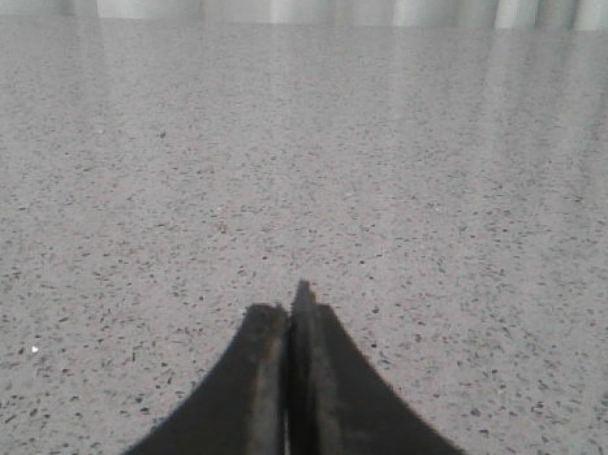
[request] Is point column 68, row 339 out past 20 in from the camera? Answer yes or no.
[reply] no
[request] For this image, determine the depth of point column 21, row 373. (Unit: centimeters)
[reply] Its depth is about 20.4 cm.
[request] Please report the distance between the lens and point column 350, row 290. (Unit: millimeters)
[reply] Looks like 250 mm.
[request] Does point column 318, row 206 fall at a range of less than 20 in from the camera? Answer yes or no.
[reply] yes
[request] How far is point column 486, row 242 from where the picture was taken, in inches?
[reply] Close to 11.2 in.
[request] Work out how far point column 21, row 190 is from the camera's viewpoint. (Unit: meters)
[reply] I'd say 0.314 m.
